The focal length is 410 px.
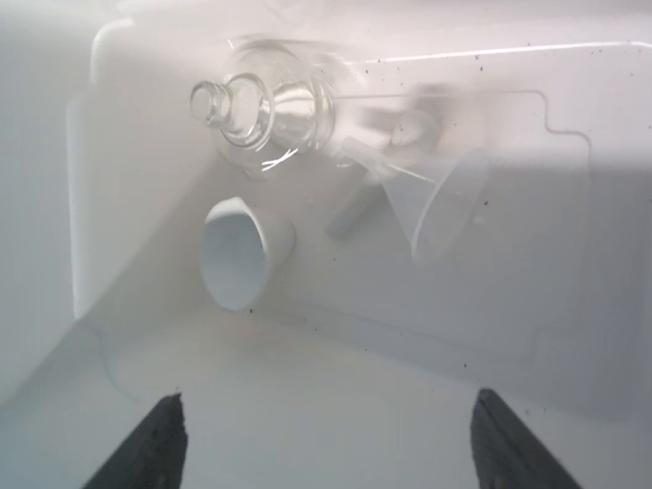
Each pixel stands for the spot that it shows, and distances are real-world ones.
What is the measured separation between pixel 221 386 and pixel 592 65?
0.870ft

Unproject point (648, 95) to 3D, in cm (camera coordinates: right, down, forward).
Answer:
(14.8, -6.4, 18.4)

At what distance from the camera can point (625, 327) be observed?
213mm

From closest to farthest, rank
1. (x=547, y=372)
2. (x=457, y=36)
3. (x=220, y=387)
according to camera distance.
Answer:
1. (x=457, y=36)
2. (x=547, y=372)
3. (x=220, y=387)

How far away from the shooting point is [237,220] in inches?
10.05

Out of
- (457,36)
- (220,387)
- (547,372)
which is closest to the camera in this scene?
(457,36)

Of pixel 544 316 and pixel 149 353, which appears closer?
pixel 544 316

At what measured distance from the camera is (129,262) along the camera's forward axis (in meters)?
0.269

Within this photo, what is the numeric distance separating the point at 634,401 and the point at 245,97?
0.804 feet

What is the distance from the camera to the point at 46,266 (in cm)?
23.0

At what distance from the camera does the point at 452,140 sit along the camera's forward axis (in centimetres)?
23.2

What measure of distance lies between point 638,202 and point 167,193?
270 millimetres

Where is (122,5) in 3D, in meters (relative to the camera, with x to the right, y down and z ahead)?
(-0.096, -0.106, 0.180)

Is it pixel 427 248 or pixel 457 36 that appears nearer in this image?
pixel 457 36

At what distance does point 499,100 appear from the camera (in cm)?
21.6

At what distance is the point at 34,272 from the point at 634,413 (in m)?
0.315

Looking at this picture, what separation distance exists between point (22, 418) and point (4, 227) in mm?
95

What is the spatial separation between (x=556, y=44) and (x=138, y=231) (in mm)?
262

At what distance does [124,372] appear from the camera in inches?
10.56

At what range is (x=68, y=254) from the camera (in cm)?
23.7

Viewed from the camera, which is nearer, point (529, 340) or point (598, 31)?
point (598, 31)

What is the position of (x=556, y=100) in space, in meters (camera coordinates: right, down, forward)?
(0.116, -0.069, 0.203)

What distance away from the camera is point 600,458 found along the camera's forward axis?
233 mm
